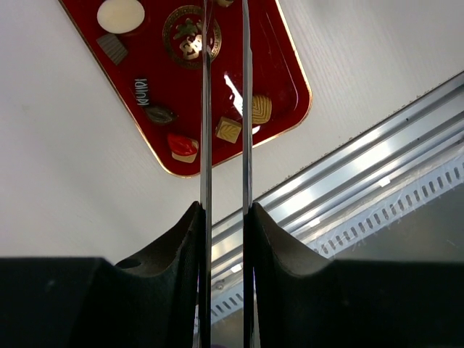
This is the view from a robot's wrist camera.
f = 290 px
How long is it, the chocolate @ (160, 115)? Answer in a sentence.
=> The object referred to as the chocolate @ (160, 115) is roughly 2.8 centimeters long.
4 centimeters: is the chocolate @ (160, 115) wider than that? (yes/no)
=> No.
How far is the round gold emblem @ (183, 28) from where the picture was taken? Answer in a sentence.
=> The z-distance from the camera to the round gold emblem @ (183, 28) is 26.3 centimeters.
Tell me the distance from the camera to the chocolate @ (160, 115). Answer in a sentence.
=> The chocolate @ (160, 115) sits 28.1 centimeters from the camera.
